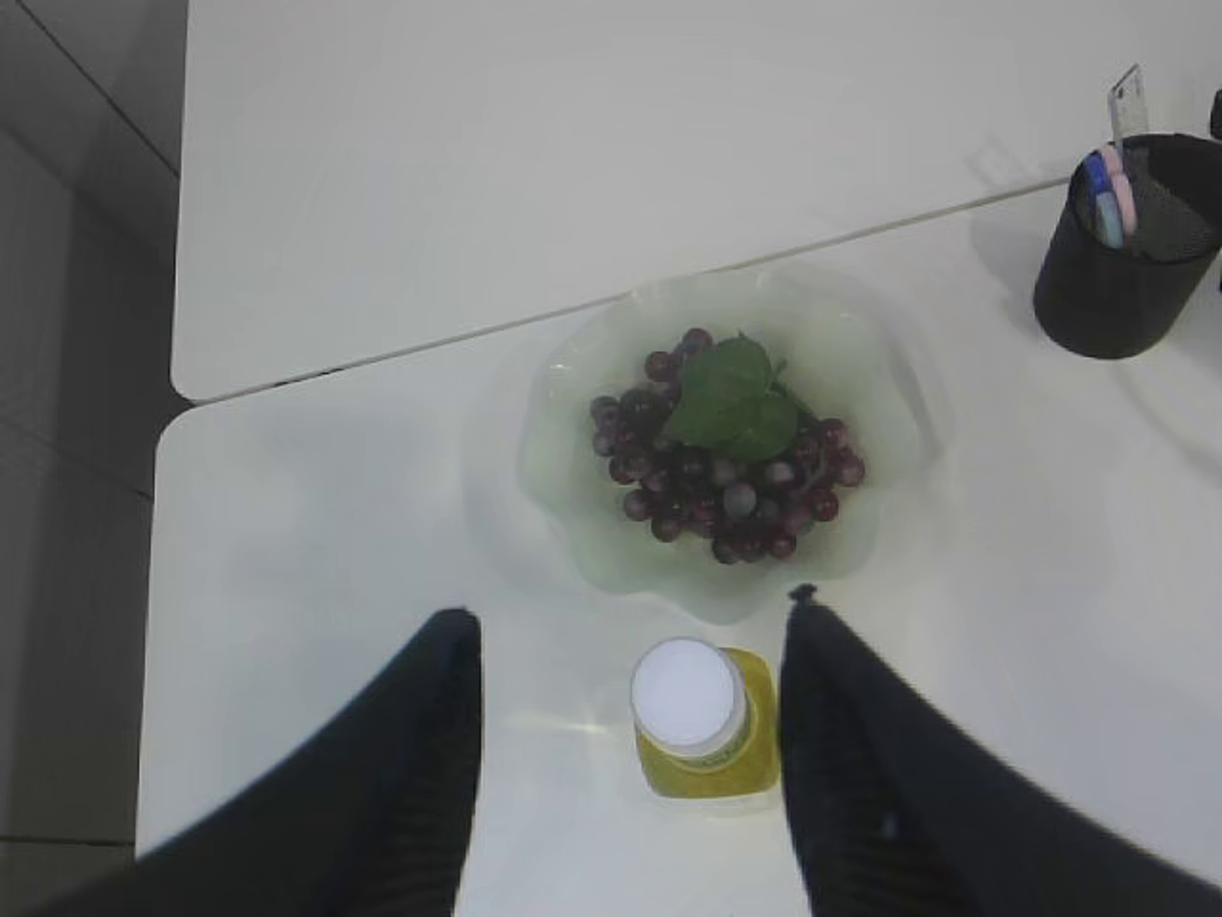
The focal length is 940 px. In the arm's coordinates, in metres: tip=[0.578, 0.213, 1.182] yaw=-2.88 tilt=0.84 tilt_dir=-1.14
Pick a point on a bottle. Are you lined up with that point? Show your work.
Bottle: at (695, 709)
Going straight down, the gripper lands at: (763, 840)
Gap right in the image ≈ -0.014 m
Gap up in the image ≈ 0.033 m
Image right, in the arm's axes = (cos(yaw), sin(yaw)) = (cos(-2.88), sin(-2.88)) = (-0.966, -0.259)
Image up, in the arm's axes = (-sin(yaw), cos(yaw)) = (0.259, -0.966)
Move = gap right * image right + gap up * image up = -0.014 * (-0.966, -0.259) + 0.033 * (0.259, -0.966) = (0.022, -0.028) m
Target = tip + move = (0.578, 0.213) + (0.022, -0.028) = (0.600, 0.185) m
Length of the move = sqrt(0.022^2 + (-0.028)^2) = 0.036 m
Lined up (within 0.02 m)? 0.036 >= 0.02, so no
